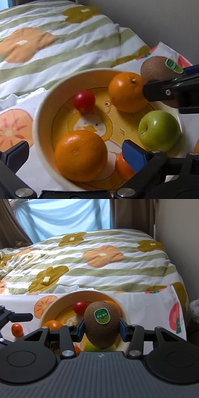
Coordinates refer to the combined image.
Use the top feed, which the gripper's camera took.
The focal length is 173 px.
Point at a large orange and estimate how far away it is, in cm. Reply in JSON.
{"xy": [81, 155], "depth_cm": 16.7}
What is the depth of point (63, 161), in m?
0.169
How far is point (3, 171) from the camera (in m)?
0.077
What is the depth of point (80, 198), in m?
0.061
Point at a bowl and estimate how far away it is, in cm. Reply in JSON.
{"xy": [41, 119], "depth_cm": 22.1}
